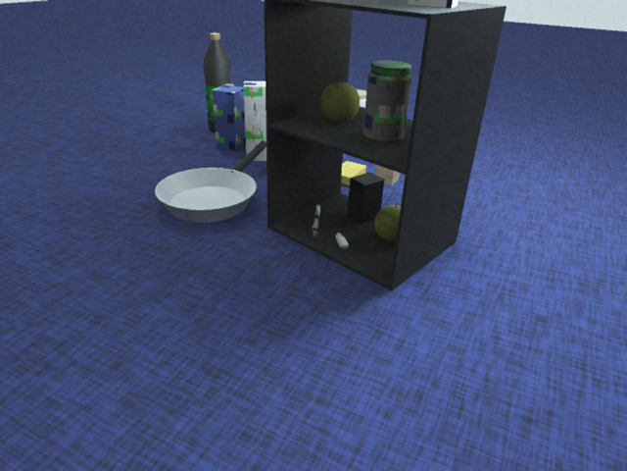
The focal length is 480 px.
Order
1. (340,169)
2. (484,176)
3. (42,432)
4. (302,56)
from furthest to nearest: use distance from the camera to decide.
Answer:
(484,176) → (340,169) → (302,56) → (42,432)

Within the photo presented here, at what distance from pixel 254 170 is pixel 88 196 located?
1.443ft

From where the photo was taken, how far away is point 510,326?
0.830 m

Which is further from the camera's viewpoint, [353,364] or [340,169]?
[340,169]

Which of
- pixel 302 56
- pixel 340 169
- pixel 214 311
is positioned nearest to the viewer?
pixel 214 311

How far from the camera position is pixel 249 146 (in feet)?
4.641

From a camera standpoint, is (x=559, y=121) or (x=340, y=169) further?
(x=559, y=121)

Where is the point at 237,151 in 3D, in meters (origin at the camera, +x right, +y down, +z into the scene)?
(-0.237, -0.261, 1.498)

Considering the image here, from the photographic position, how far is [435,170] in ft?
2.803

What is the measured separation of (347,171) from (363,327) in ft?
1.969

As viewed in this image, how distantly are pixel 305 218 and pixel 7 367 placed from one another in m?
0.645

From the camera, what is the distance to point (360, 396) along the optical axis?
686 millimetres

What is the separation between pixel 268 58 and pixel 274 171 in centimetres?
23.4

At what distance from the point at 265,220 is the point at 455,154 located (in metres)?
0.456

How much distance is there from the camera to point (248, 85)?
133.3 cm

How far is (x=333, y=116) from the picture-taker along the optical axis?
97.3 cm

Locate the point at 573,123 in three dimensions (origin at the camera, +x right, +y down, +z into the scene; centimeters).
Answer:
(102.4, -44.2, 189.4)

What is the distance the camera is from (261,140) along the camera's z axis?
1.409m

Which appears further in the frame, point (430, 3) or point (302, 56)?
point (302, 56)

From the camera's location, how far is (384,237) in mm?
1033

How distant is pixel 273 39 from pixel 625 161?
1261 millimetres

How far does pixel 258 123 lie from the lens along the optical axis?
1382mm

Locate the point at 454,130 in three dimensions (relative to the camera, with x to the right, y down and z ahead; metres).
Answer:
(0.249, -0.185, 0.853)
